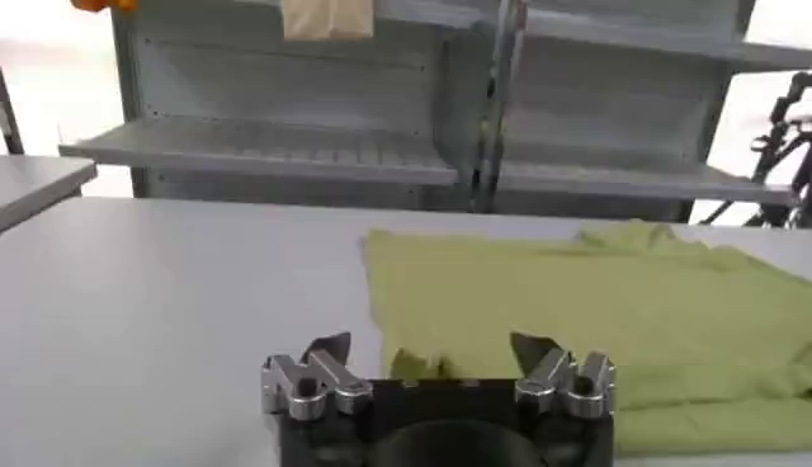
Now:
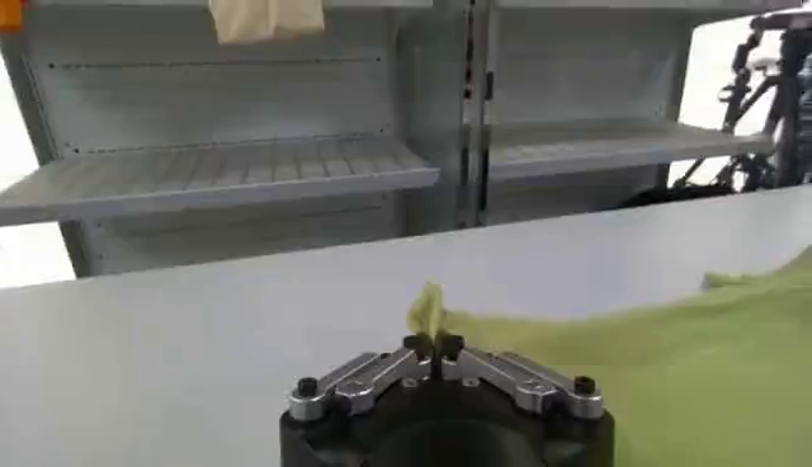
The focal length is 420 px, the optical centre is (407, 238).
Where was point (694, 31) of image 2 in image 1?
[733, 77]
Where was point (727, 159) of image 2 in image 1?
[755, 207]
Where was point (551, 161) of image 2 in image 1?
[562, 180]
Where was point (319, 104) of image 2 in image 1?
[364, 101]
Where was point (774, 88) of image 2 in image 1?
[807, 143]
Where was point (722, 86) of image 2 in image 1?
[756, 137]
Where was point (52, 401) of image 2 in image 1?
[134, 261]
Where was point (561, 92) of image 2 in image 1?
[591, 120]
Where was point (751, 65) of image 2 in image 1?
[789, 119]
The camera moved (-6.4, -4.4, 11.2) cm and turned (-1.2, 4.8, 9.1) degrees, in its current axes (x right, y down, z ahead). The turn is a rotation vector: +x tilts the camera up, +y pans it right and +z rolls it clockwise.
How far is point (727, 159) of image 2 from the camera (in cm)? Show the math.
Same point in image 1: (755, 207)
Lens distortion: small
With the camera's turn undone = (755, 207) rotated by (1.2, -4.8, -9.1) degrees = (691, 152)
Shift in x = 691 - 727 = -36 px
Pixels from centre = 691 - 407 = 284 px
Depth = (focal length * move right - pixels from centre * move ahead) / shift = (420 * (-6.4) - 284 * 11.2) / (-36) = (-2688 - 3180.8) / (-36) = -5868.8 / (-36) = 163.0 cm
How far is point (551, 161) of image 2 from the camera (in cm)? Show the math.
Same point in image 1: (562, 180)
Lens distortion: small
With the camera's turn undone = (562, 180) rotated by (1.2, -4.8, -9.1) degrees = (512, 152)
Shift in x = 512 - 551 = -39 px
Pixels from centre = 512 - 407 = 105 px
Depth = (focal length * move right - pixels from centre * move ahead) / shift = (420 * (-6.4) - 105 * 11.2) / (-39) = (-2688 - 1176) / (-39) = -3864 / (-39) = 99.1 cm
